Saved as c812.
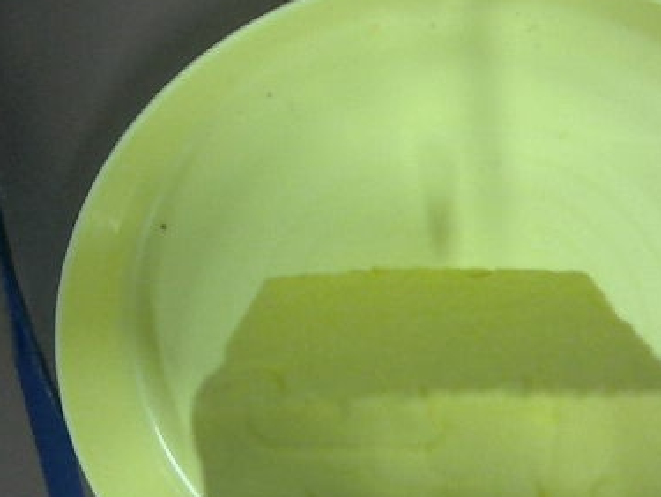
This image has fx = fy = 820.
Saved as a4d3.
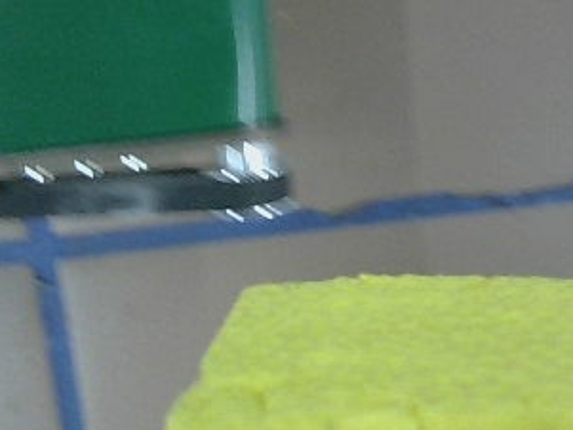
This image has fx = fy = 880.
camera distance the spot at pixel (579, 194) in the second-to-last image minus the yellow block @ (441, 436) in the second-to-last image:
9.0 centimeters
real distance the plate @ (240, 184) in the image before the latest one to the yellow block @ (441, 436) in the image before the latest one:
11.0 centimeters
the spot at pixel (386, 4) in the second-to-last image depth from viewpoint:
16.9 centimeters
